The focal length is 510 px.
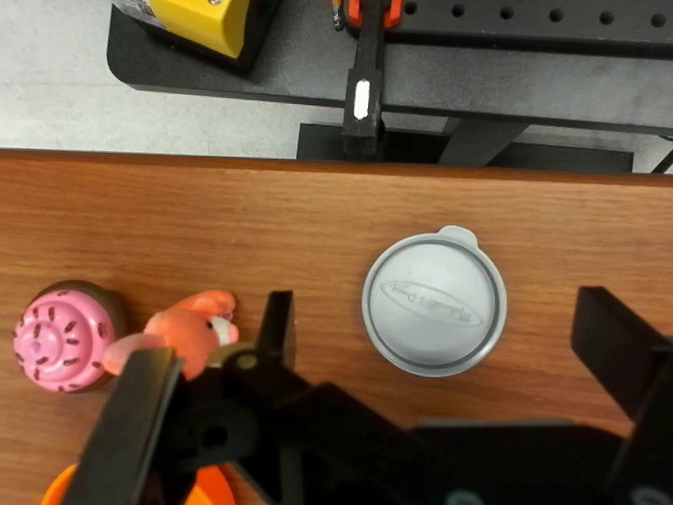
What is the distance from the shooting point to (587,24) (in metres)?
0.278

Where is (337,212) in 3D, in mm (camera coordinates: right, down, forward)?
(1, -20, 259)

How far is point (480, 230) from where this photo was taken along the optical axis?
0.252 meters

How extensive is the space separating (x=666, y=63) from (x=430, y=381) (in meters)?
0.220

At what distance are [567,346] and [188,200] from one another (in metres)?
0.202

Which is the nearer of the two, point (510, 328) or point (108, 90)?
point (510, 328)

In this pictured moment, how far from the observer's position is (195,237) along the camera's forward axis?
26.6cm

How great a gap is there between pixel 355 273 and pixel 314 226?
0.032 m

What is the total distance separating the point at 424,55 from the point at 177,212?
16.6 cm

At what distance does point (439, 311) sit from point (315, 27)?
0.183 metres

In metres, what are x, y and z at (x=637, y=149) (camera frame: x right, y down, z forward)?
(0.524, -0.180, 0.889)

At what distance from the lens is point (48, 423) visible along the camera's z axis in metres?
0.271

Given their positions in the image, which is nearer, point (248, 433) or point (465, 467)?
point (465, 467)

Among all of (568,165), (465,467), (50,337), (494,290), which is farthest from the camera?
(568,165)

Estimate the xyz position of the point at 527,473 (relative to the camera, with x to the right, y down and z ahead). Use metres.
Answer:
(0.031, 0.036, 0.084)

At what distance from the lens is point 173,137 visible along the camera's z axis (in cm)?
106.8

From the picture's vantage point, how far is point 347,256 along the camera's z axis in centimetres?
25.8

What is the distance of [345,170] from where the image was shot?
0.854ft

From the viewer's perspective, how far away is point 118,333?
236 mm

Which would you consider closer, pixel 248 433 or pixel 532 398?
pixel 248 433

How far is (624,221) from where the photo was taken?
244 millimetres

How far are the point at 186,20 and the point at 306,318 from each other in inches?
6.50

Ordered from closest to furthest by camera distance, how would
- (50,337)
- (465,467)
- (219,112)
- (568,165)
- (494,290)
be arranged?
(465,467) < (50,337) < (494,290) < (568,165) < (219,112)
